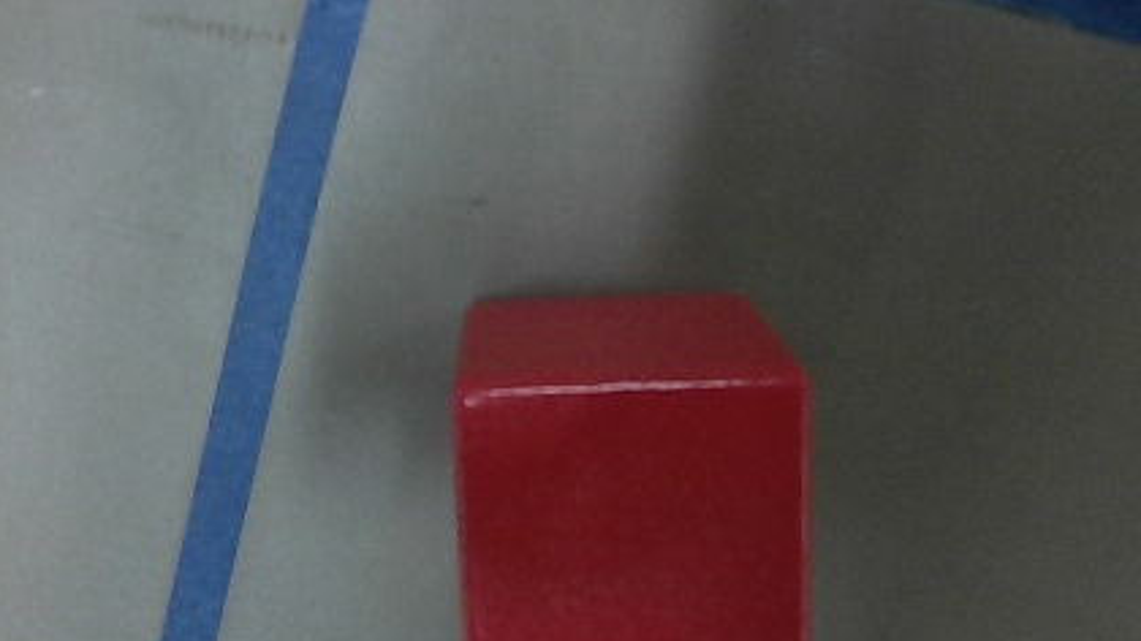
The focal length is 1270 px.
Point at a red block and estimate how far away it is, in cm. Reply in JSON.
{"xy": [631, 427], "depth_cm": 16.7}
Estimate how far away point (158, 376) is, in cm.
22.1
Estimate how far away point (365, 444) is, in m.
0.225
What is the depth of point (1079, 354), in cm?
22.1
